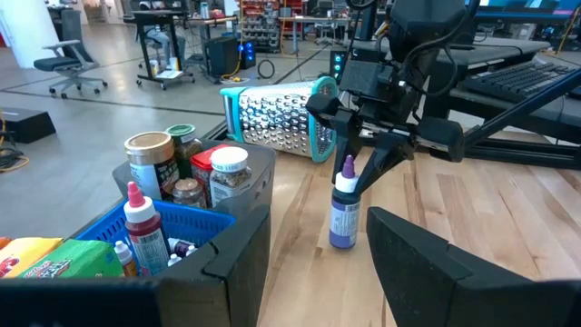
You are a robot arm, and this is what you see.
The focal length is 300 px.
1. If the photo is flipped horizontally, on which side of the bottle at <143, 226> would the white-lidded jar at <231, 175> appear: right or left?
left
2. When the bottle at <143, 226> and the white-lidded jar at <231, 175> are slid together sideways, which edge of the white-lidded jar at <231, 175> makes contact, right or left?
left
